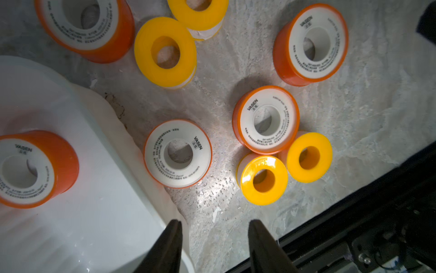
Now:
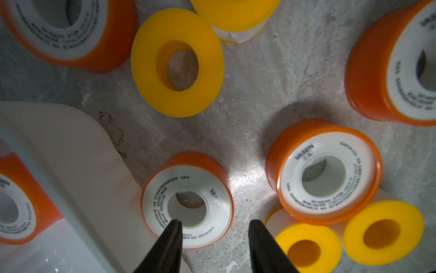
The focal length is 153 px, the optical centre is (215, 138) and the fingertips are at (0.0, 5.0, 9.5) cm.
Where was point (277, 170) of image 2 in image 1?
[238, 119]
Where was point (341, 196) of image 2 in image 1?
[280, 133]
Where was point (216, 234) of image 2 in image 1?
[201, 172]
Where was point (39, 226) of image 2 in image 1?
[56, 187]
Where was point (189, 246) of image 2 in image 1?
[182, 185]
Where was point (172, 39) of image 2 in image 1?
[161, 35]
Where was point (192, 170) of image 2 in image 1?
[181, 123]
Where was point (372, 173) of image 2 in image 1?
[295, 115]
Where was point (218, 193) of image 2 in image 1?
[200, 139]
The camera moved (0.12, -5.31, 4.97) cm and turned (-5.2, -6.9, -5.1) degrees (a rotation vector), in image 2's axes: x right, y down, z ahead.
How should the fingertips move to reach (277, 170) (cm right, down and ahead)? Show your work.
In image 1: (238, 119)
Lens distortion: small
Without the rotation = (238, 119) rotated by (5.2, 6.9, 5.1) degrees = (260, 107)
Shift in y = 107 − 170 = -63 px
Pixels from centre = 107 − 138 = -31 px
Depth = (focal length × move down − pixels from centre × move ahead) ÷ shift = (153 × (-5.31) − (-31) × 4.97) ÷ (-63) = (-812.43 − (-154.07)) ÷ (-63) = -658.36 ÷ (-63) = 10.5 cm
Right of the camera ≈ 4.2 cm
Down from the camera ≈ 2.0 cm
From the fingertips = (right, down, depth) − fingertips = (4.2, 2.0, 10.5) − (0.0, 5.0, 9.5) = (4.2, -3.0, 1.0) cm
Is that point where the fingertips would close? no
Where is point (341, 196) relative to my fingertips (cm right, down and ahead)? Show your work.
In image 1: (280, 133)
Lens distortion: small
Without the rotation = (280, 133) rotated by (5.2, 6.9, 5.1) degrees = (304, 125)
Shift in y = 125 − 196 = -71 px
Pixels from centre = 125 − 138 = -13 px
Depth = (focal length × move down − pixels from centre × move ahead) ÷ shift = (153 × (-5.31) − (-13) × 4.97) ÷ (-71) = (-812.43 − (-64.61)) ÷ (-71) = -747.82 ÷ (-71) = 10.5 cm
Right of the camera ≈ 8.7 cm
Down from the camera ≈ 3.7 cm
From the fingertips = (right, down, depth) − fingertips = (8.7, 3.7, 10.5) − (0.0, 5.0, 9.5) = (8.7, -1.3, 1.0) cm
Is that point where the fingertips would close? no
